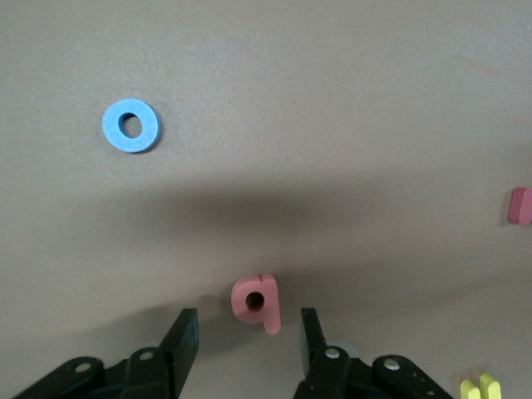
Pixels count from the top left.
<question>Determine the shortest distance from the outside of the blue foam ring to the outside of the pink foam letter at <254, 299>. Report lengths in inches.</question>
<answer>approx. 3.2 inches</answer>
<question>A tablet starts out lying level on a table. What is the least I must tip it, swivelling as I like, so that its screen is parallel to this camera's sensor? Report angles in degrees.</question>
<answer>approx. 12 deg</answer>
